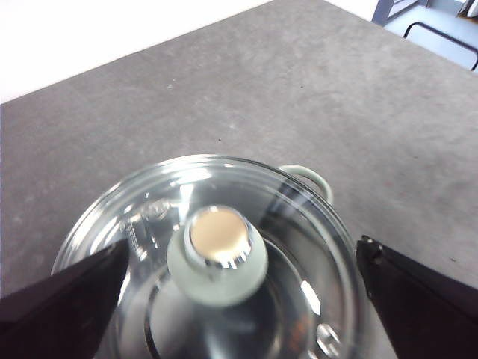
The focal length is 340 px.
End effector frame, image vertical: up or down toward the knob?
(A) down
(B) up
A
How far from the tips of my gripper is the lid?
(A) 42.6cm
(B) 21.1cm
B
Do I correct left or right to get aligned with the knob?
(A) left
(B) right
A
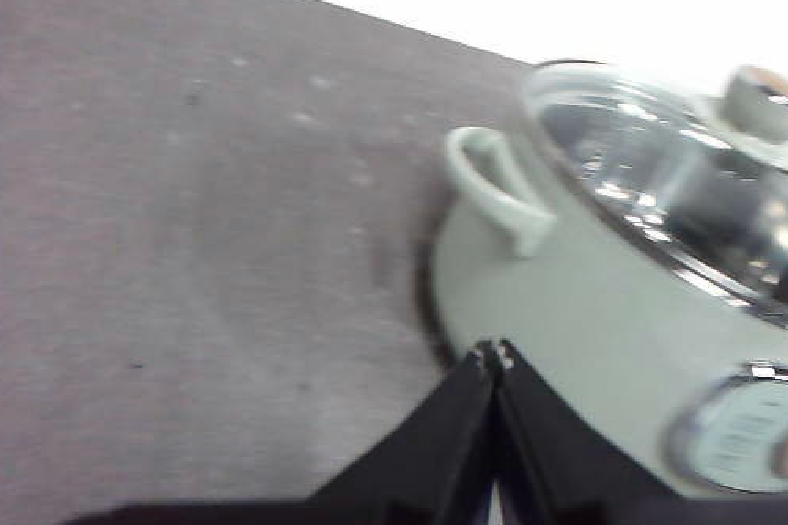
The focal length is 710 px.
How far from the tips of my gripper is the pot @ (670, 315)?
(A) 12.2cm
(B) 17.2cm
B
